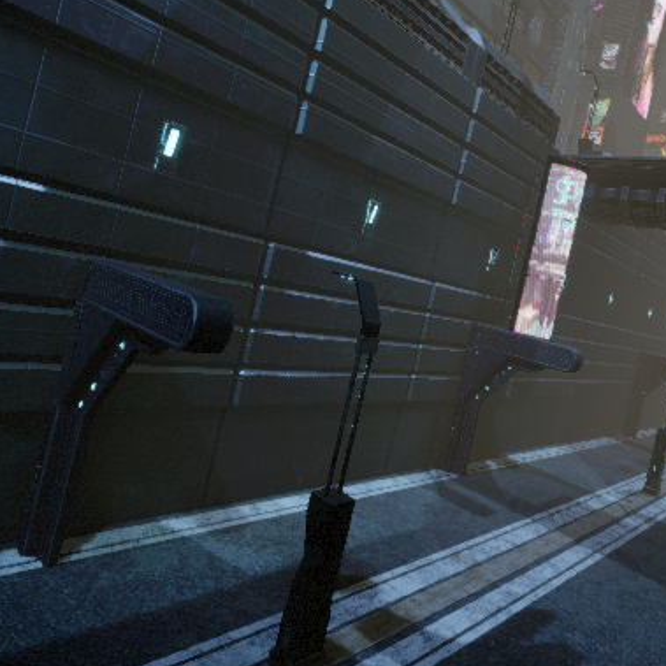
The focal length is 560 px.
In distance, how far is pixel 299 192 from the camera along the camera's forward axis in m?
12.6

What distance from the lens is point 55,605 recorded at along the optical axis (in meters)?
9.30

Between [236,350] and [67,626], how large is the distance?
5303mm

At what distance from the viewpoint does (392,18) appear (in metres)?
13.4

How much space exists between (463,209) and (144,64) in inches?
393

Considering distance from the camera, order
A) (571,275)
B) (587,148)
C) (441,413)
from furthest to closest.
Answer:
(587,148), (571,275), (441,413)

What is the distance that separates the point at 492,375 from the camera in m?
17.8

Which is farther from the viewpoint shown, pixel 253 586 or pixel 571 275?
pixel 571 275

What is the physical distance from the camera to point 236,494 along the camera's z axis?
13.6 metres

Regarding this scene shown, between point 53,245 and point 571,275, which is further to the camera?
point 571,275

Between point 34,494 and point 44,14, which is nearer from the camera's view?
point 44,14

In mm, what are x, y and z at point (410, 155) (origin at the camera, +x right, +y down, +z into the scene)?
(2087, -4753, 14397)

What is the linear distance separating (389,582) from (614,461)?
57.8 feet

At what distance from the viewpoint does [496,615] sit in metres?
10.9

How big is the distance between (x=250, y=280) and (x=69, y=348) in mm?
3775

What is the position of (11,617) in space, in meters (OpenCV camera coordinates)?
(-4.33, 3.84, 8.92)

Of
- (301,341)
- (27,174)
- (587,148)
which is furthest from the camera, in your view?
(587,148)

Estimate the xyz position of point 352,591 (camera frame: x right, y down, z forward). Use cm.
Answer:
(44, 466, 1094)

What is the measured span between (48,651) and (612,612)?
10.2 metres

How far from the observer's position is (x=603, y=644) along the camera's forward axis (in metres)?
10.6

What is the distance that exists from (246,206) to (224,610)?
24.0 feet

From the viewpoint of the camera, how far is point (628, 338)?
1135 inches

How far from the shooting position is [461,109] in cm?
1562
